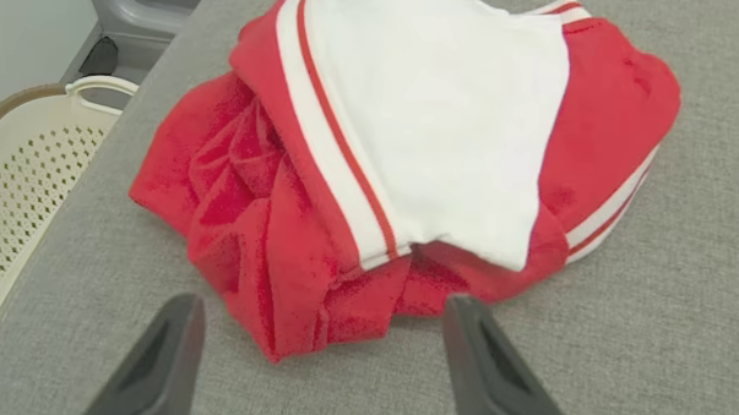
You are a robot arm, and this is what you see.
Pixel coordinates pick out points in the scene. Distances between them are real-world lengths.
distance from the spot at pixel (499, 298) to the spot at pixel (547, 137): 6.5 cm
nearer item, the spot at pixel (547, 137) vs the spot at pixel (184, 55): The spot at pixel (547, 137)
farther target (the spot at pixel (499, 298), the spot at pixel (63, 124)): The spot at pixel (63, 124)
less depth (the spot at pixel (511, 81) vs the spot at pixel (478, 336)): The spot at pixel (478, 336)
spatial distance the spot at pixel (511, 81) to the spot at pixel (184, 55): 20.5 cm
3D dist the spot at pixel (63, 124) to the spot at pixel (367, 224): 55.5 cm
